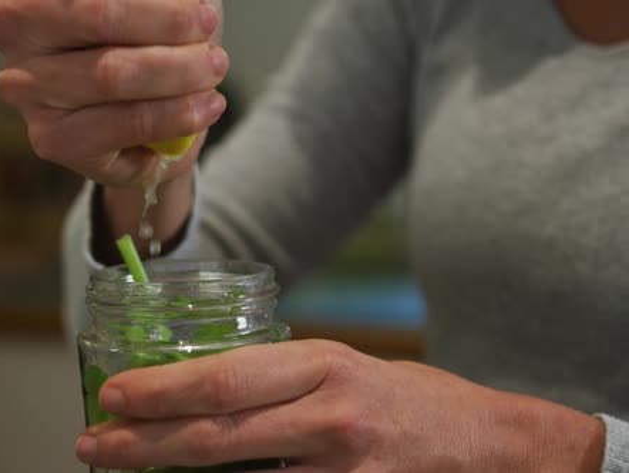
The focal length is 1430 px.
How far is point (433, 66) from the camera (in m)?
0.785
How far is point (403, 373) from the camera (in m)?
0.510
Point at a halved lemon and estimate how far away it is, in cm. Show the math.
Location: (172, 147)
Opposite edges: (145, 147), (194, 143)
Span in the image = sqrt((194 - 145)**2 + (147 - 143)**2) = 49 px
True span ~ 1.9 cm
Distance = focal length * true span / span in the image = 1430 * 1.9 / 49 = 55.4 cm
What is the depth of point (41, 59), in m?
0.540
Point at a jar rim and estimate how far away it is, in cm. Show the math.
Location: (184, 279)
Opposite edges: (87, 285), (273, 275)
Span in the image = sqrt((273 - 87)**2 + (285 - 275)**2) = 186 px
True span ~ 7.0 cm
Distance = focal length * true span / span in the image = 1430 * 7.0 / 186 = 53.8 cm
